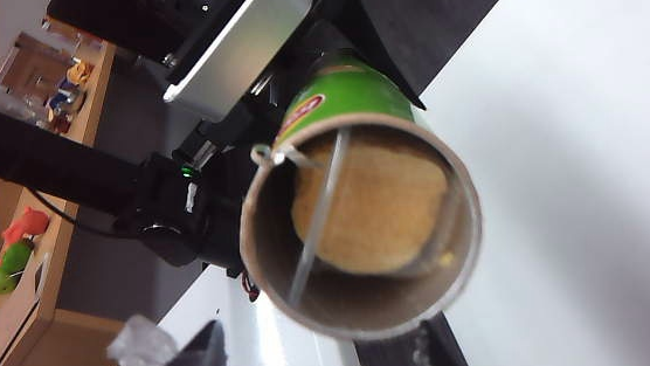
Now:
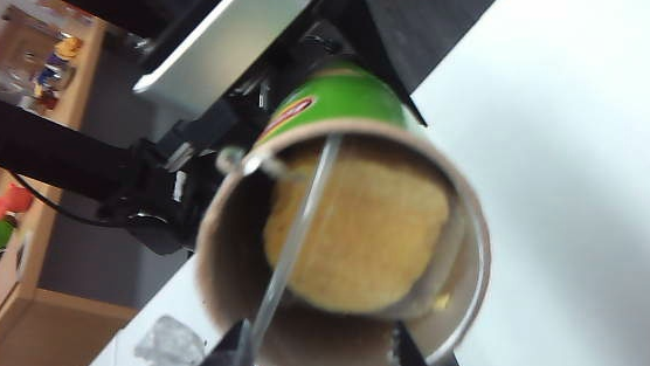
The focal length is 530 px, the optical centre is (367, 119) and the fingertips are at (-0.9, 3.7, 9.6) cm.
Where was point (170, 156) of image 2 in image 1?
[195, 154]
